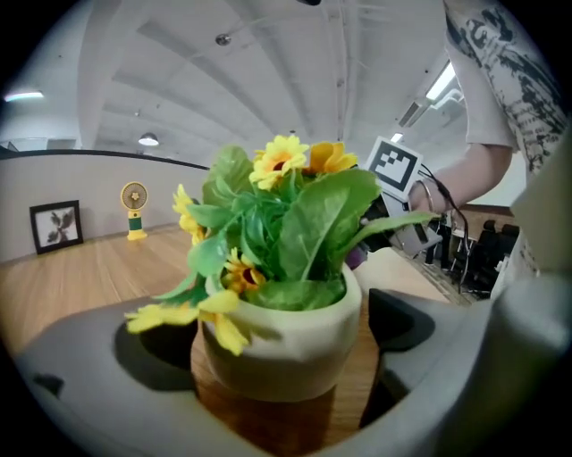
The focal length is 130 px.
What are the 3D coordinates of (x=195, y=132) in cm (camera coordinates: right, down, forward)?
(-341.9, -352.5, 383.4)

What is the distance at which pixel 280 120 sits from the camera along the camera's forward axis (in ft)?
12.706

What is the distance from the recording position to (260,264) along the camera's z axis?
86 mm

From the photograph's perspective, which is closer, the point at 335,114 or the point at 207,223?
the point at 207,223

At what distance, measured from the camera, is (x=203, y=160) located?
17.237 ft

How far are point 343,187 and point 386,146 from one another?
0.127 meters

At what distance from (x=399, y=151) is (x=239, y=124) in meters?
5.535

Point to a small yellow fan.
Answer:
(135, 210)

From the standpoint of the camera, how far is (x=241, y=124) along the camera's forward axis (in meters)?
3.968

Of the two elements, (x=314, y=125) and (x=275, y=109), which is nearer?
(x=275, y=109)

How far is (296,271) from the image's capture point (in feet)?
0.274

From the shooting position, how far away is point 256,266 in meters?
0.087

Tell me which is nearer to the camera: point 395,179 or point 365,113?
point 395,179

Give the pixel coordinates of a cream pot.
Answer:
(286, 335)

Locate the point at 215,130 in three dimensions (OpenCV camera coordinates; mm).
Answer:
(-2658, -3599, 4060)

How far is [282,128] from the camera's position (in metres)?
4.345

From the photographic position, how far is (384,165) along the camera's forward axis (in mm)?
134

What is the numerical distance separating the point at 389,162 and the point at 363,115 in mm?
4608

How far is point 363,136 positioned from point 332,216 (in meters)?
5.589
